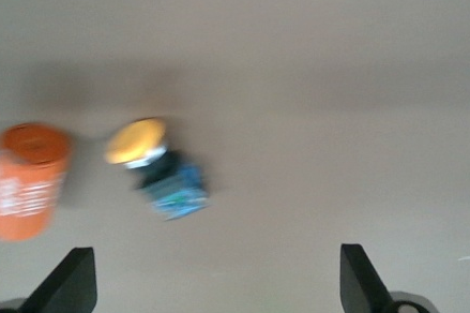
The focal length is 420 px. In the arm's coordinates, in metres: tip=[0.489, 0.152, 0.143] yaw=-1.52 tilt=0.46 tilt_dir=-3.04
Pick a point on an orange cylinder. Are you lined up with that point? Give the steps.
Orange cylinder: at (30, 160)
Spot straight below the gripper: (224, 75)
Offset right in the image ≈ -0.134 m
Offset up in the image ≈ -0.041 m
Image right, in the arm's axes = (cos(yaw), sin(yaw)) = (cos(-1.52), sin(-1.52)) = (0.051, -0.999)
Image up, in the arm's axes = (-sin(yaw), cos(yaw)) = (0.999, 0.051)
Move = offset right × image right + offset up × image up = -0.134 × (0.051, -0.999) + (-0.041) × (0.999, 0.051) = (-0.048, 0.132) m
Goal = tip + move = (0.489, 0.152) + (-0.048, 0.132) = (0.441, 0.284) m
Length of the move = √((-0.048)² + 0.132²) = 0.140 m
Lined up (within 0.02 m)? 0.140 ≥ 0.02, so no
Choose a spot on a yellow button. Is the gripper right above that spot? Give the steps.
Yellow button: at (137, 138)
Spot straight below the gripper: (224, 75)
Offset right in the image ≈ -0.063 m
Offset up in the image ≈ -0.038 m
Image right, in the arm's axes = (cos(yaw), sin(yaw)) = (cos(-1.52), sin(-1.52)) = (0.051, -0.999)
Image up, in the arm's axes = (-sin(yaw), cos(yaw)) = (0.999, 0.051)
Move = offset right × image right + offset up × image up = -0.063 × (0.051, -0.999) + (-0.038) × (0.999, 0.051) = (-0.041, 0.061) m
Goal = tip + move = (0.489, 0.152) + (-0.041, 0.061) = (0.448, 0.213) m
Length of the move = √((-0.041)² + 0.061²) = 0.073 m
Lined up (within 0.02 m)? 0.073 ≥ 0.02, so no
